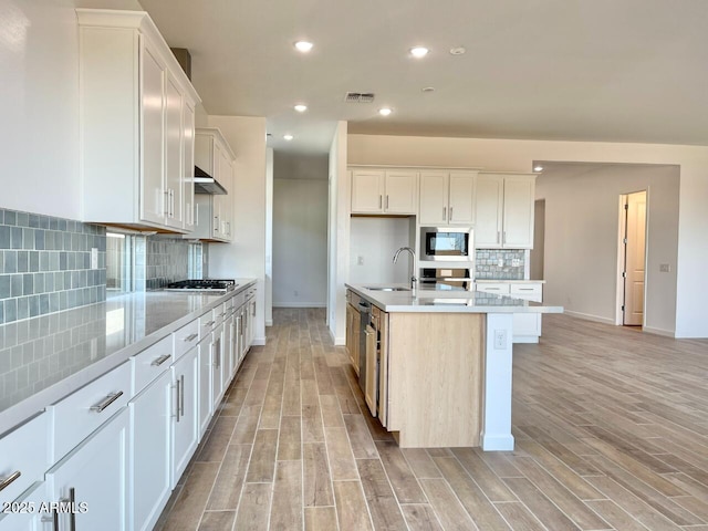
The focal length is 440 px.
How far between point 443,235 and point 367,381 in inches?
126

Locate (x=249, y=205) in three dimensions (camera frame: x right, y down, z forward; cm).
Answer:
(-131, -76, 546)

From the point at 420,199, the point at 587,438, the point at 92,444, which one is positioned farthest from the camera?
the point at 420,199

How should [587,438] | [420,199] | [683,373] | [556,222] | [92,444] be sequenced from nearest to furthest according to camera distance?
[92,444] → [587,438] → [683,373] → [420,199] → [556,222]

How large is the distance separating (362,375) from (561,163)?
5.07m

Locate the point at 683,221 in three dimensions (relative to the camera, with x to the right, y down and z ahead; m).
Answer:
(4.99, -0.66, 6.61)

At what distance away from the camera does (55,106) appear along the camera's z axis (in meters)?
2.03

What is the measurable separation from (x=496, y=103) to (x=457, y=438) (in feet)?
12.2

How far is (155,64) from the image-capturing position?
8.12ft

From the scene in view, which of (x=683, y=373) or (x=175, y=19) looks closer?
(x=175, y=19)

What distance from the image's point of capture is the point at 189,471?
91.9 inches

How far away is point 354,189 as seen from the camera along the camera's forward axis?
575cm

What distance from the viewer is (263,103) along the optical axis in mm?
4984

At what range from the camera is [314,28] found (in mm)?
3303

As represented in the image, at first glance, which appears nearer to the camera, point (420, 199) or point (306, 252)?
point (420, 199)

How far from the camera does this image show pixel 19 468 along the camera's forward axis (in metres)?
0.83

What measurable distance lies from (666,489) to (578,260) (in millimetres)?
7082

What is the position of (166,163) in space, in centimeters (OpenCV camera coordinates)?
(-116, -63, 269)

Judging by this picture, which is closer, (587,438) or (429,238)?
(587,438)

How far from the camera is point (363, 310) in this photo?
3.40 metres

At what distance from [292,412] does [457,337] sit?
4.60 ft

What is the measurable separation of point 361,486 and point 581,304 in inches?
304

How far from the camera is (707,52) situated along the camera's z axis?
362cm
